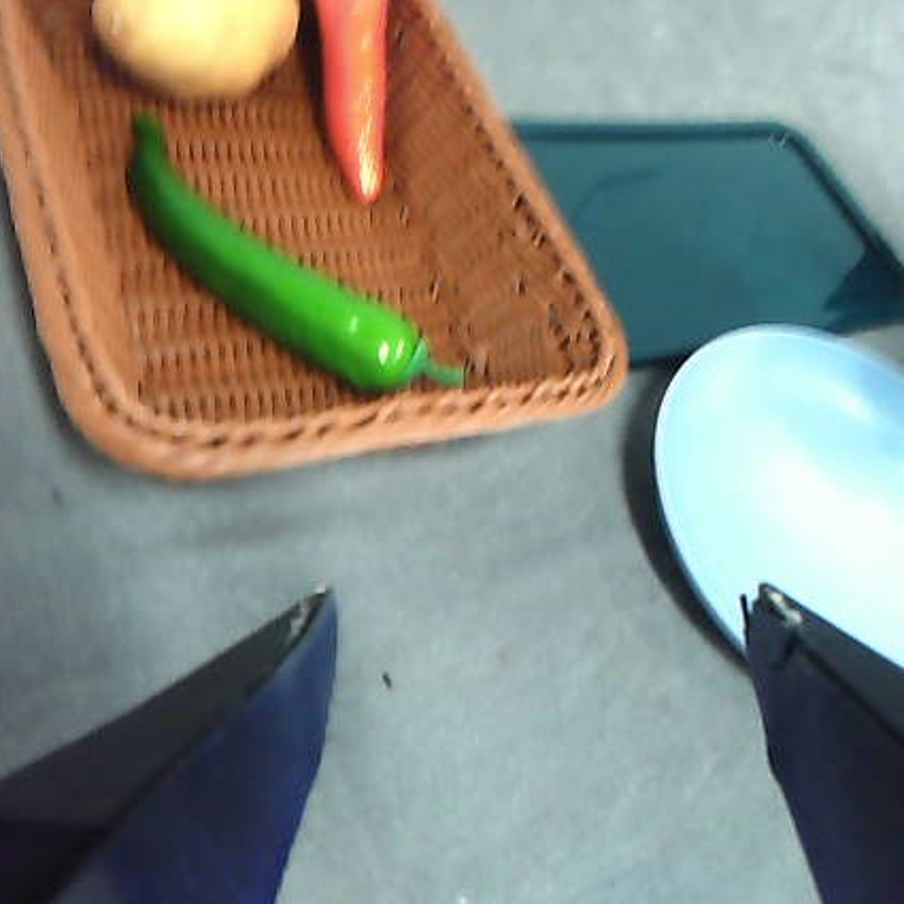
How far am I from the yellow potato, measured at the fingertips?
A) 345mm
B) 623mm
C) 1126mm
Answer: A)
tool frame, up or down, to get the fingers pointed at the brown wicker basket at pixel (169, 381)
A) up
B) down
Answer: B)
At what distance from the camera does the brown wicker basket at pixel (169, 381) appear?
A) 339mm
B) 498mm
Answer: A)
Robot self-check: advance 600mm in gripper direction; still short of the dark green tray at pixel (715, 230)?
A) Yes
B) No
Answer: B)
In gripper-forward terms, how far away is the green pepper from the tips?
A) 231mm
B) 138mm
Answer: A)
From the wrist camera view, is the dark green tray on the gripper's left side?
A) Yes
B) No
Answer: B)
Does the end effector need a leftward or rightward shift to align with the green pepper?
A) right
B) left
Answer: B)
